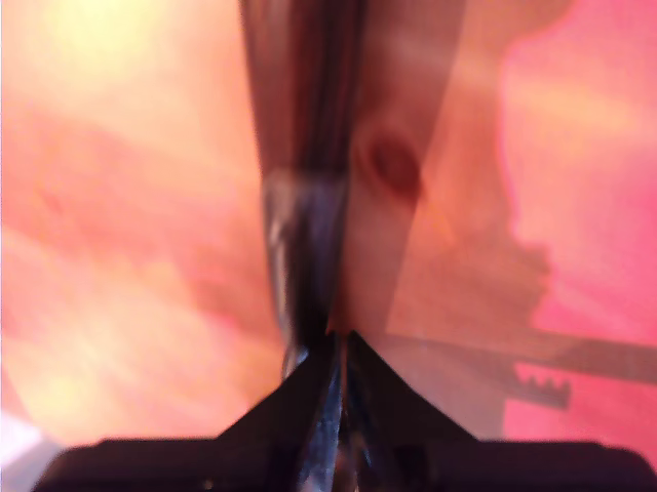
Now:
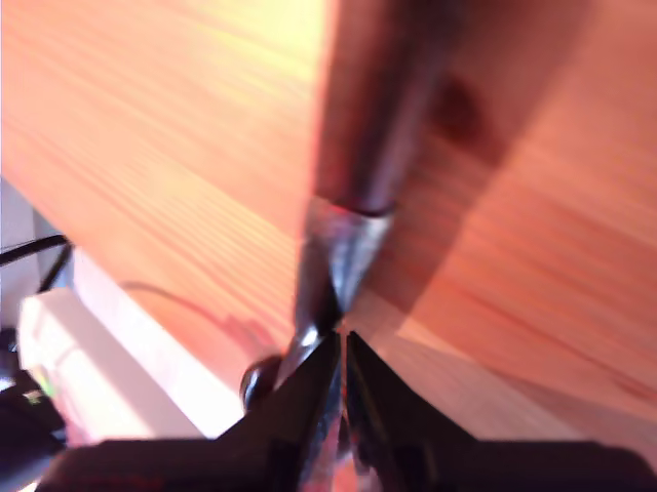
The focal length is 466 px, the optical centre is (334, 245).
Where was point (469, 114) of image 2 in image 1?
moved
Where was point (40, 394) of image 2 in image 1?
out of view
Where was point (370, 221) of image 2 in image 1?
moved
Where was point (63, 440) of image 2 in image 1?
out of view
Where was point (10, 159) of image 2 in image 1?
out of view
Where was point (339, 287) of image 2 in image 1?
moved
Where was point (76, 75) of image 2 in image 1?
out of view
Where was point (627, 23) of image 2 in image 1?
out of view
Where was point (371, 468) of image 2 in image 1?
on the gripper
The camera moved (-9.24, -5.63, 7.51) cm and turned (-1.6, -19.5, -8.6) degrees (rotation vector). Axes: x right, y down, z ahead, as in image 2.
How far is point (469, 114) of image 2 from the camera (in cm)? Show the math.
Same point in image 1: it moved, so can't triangulate
Depth by eye ≈ 10.5 cm
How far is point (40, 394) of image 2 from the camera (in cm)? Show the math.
Same point in image 1: out of view, so can't triangulate
Depth by eye ≈ 29.9 cm
